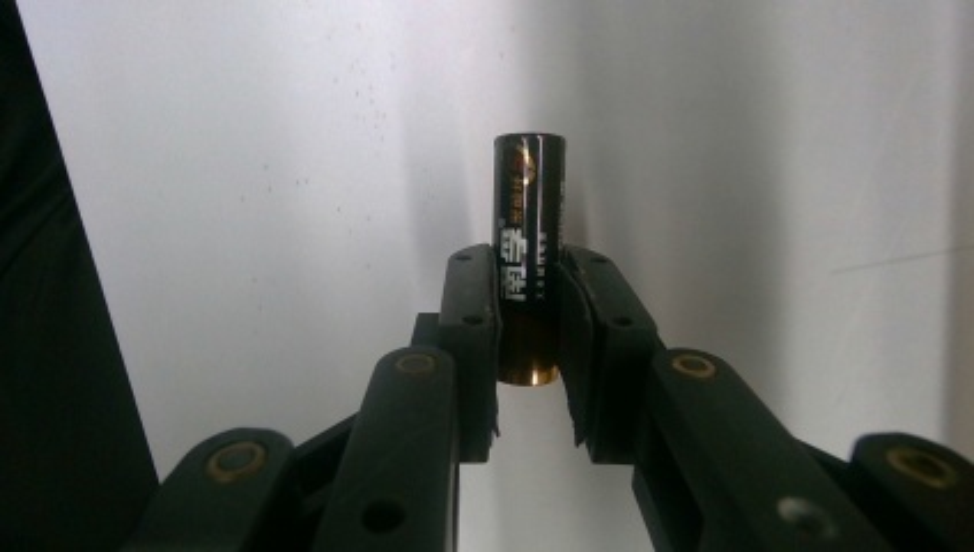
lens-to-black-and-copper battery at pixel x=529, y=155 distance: 8.7 centimeters
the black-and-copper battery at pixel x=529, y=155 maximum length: 4.8 centimeters
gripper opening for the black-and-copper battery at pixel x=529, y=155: 1.2 centimeters
